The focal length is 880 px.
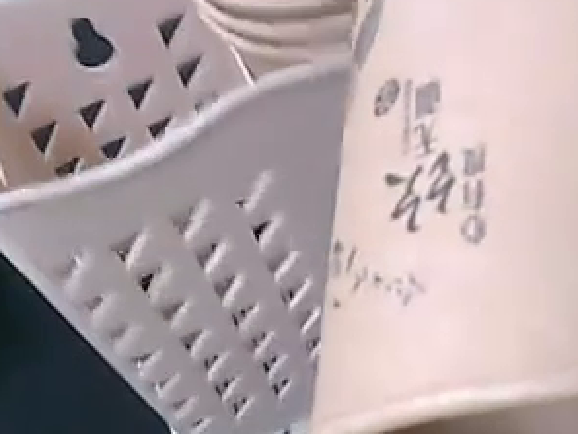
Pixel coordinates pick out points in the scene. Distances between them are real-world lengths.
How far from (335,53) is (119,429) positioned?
0.182 metres

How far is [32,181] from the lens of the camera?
26.1cm

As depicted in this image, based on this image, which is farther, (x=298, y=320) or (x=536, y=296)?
(x=298, y=320)

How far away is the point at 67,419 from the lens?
32.9 cm

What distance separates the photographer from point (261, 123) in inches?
7.91

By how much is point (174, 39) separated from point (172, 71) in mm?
11

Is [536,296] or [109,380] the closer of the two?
[536,296]

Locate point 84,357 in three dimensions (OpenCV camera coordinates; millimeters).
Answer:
(-79, 55, 344)

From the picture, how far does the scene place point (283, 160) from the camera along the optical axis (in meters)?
0.213

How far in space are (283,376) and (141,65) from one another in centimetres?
10.9

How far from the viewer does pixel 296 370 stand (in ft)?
0.966

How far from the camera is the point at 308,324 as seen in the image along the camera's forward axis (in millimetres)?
277

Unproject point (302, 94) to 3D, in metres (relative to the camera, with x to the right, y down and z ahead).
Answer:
(0.003, -0.027, 0.199)

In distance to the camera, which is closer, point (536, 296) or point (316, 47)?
point (536, 296)

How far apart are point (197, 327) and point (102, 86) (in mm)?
76

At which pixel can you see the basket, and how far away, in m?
[121,197], 0.201 m

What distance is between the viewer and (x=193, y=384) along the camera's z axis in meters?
0.273

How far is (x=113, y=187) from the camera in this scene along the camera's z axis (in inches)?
7.76
